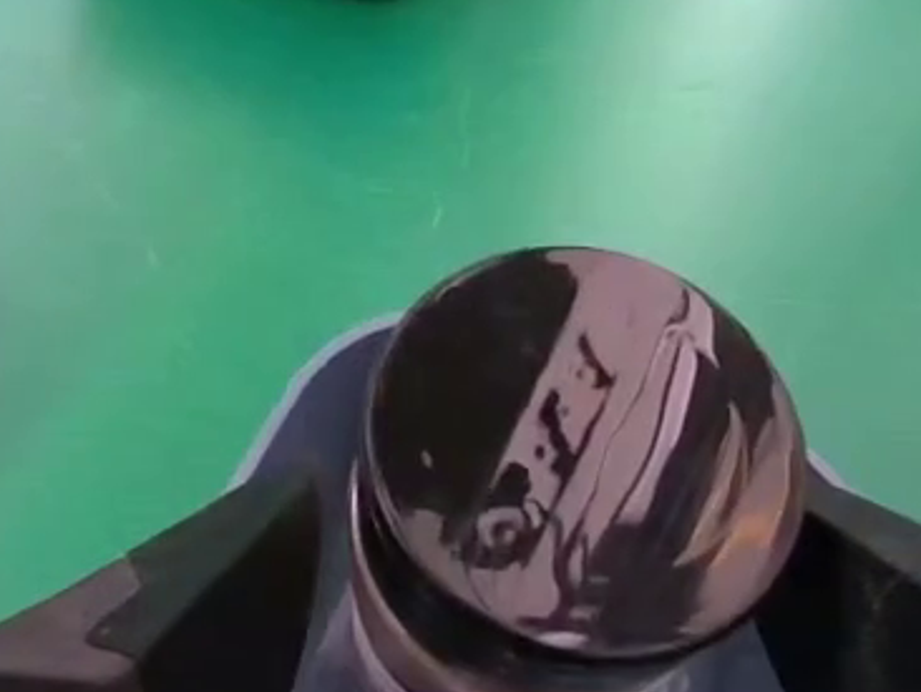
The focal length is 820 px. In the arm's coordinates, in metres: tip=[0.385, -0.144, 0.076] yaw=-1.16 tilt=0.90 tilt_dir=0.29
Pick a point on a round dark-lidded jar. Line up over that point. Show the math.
Round dark-lidded jar: at (580, 476)
Going straight down, the gripper lands at: (530, 486)
Error right in the picture: about -0.003 m
Error up in the picture: about -0.012 m
Picture right, in the arm's axes = (cos(yaw), sin(yaw)) = (cos(-1.16), sin(-1.16)) = (0.399, -0.917)
Picture up, in the arm's axes = (-sin(yaw), cos(yaw)) = (0.917, 0.399)
Move = error right * picture right + error up * picture up = -0.003 * (0.399, -0.917) + (-0.012) * (0.917, 0.399) = (-0.012, -0.002) m
New position = tip + move = (0.385, -0.144) + (-0.012, -0.002) = (0.373, -0.146) m
Distance to move = sqrt((-0.012)^2 + (-0.002)^2) = 0.012 m
Lined up to begin with (within 0.02 m)? 0.012 < 0.02, so yes
